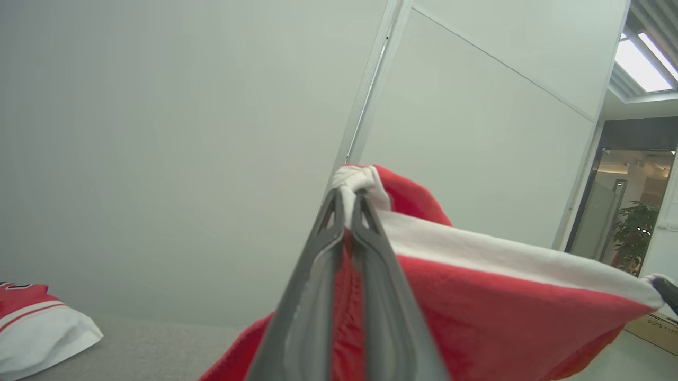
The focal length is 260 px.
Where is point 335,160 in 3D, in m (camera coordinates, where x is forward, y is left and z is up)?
(0.719, 0.011, 0.060)

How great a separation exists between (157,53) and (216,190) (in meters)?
0.32

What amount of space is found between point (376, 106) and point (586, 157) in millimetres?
1078

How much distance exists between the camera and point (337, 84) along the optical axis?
0.70 meters

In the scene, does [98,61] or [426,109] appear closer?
[98,61]

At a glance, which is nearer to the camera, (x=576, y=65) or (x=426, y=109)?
(x=426, y=109)

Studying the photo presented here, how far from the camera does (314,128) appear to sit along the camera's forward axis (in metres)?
0.69

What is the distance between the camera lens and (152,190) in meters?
0.56

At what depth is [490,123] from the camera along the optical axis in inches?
35.96

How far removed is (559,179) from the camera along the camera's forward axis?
110.0 centimetres

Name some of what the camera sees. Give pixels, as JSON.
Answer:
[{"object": "garment", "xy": [503, 312]}]

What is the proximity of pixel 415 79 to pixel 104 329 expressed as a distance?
873 mm

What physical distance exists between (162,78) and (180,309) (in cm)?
54.0

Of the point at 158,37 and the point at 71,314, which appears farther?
the point at 158,37

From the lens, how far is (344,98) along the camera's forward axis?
708mm

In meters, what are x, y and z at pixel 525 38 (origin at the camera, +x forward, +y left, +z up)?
(0.908, -0.677, 0.524)

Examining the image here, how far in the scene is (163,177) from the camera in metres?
0.57

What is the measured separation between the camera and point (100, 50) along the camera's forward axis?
493mm
